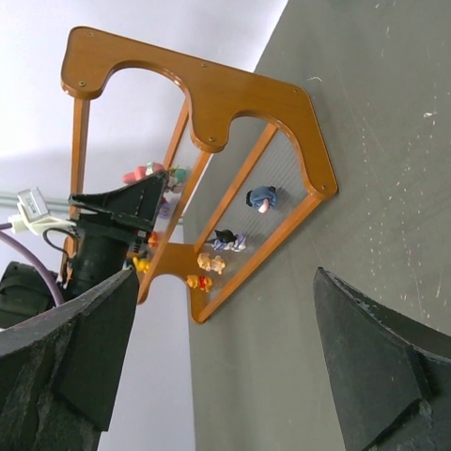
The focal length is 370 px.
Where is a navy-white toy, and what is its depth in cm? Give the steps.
Position in the image: (262, 198)
Endpoints: (245, 199), (277, 199)
Apparent size = 277 - 245 = 32 px
Real size ≈ 4.6 cm
Distance from the camera = focal length * real size / apparent size = 370 * 4.6 / 32 = 53.2 cm
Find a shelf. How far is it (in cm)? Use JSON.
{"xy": [254, 94], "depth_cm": 46.2}
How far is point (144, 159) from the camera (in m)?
0.944
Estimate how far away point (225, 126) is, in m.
0.413
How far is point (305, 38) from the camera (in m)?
0.541
